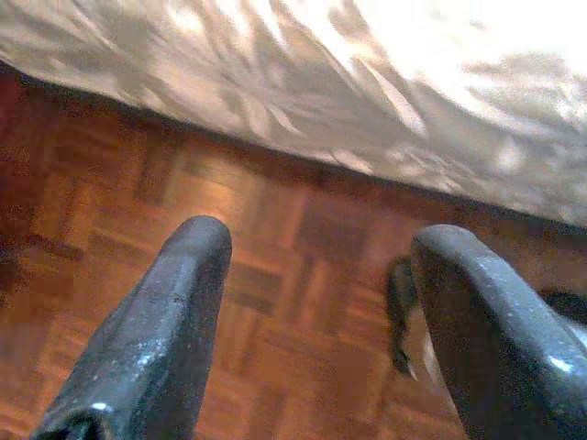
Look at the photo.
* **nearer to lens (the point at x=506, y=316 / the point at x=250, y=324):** The point at x=506, y=316.
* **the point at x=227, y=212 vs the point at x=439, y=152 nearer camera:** The point at x=439, y=152.
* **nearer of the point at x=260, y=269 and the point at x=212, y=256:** The point at x=212, y=256.
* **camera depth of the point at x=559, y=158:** 330 mm.
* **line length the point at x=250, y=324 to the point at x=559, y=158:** 529 mm.
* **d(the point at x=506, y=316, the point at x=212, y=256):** 59 mm.
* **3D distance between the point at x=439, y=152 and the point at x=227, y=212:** 410 mm.
